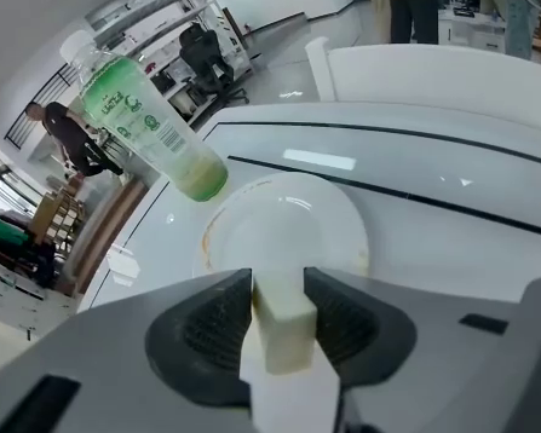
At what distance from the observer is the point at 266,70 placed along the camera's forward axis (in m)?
2.560

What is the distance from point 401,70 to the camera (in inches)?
5.70

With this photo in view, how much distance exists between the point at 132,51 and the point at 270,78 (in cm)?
204.0

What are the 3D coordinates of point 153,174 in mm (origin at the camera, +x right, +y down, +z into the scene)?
(-1728, -556, 2386)

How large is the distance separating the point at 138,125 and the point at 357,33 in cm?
410.4

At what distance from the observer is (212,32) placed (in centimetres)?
140.8

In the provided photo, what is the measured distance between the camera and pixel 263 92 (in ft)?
7.259

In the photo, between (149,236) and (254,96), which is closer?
(149,236)

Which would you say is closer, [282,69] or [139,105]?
[139,105]

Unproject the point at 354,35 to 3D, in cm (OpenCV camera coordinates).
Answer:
(150.1, -314.6, 208.9)

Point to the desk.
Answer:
[466, 237]

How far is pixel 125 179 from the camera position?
2.324 m

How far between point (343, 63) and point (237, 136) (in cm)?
19.2

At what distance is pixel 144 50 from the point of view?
173.5 cm

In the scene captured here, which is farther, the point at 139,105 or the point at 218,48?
the point at 218,48

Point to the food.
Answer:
(285, 332)

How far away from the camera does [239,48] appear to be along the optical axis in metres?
2.359

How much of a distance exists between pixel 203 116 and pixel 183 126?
2.991m

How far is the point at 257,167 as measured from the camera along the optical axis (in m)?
0.223
